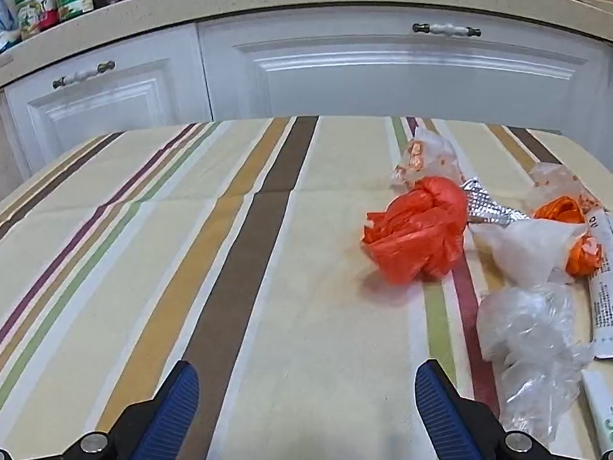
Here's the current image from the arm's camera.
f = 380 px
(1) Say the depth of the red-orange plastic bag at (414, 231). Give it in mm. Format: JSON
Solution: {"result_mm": 186}
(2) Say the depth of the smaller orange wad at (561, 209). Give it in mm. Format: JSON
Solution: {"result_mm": 212}
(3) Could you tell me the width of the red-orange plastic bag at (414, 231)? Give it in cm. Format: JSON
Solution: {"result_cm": 5.2}
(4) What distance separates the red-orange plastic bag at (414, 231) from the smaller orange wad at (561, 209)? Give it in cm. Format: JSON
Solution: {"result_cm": 12.1}
